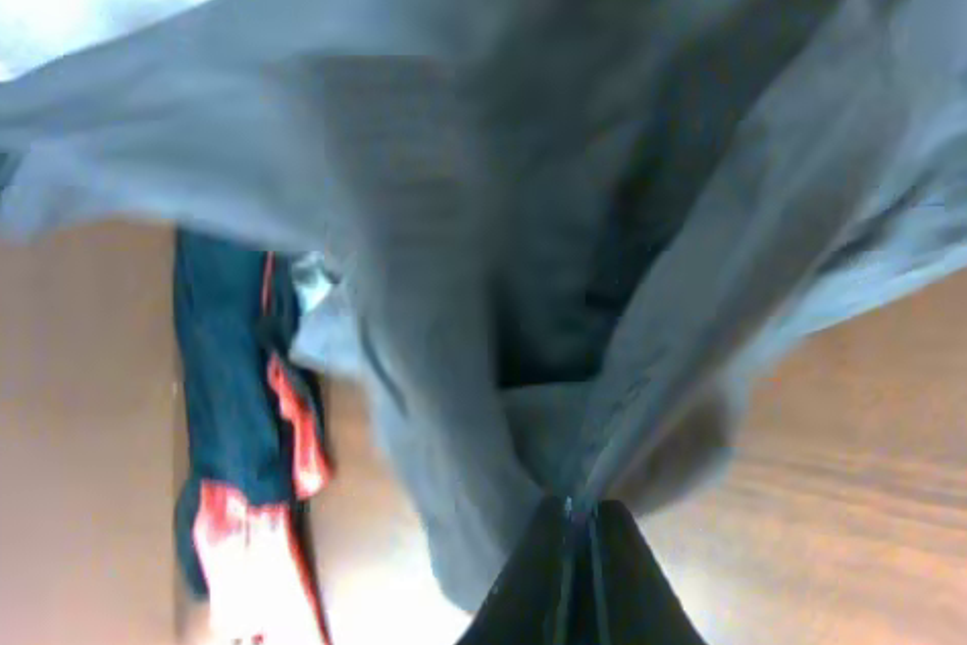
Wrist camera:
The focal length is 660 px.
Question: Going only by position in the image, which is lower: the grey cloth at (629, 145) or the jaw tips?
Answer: In the image, the jaw tips appear lower than the grey cloth at (629, 145).

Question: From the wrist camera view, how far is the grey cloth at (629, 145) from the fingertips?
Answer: 0.284 meters away.

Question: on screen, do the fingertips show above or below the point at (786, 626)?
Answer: In the picture, the fingertips are above the point at (786, 626).

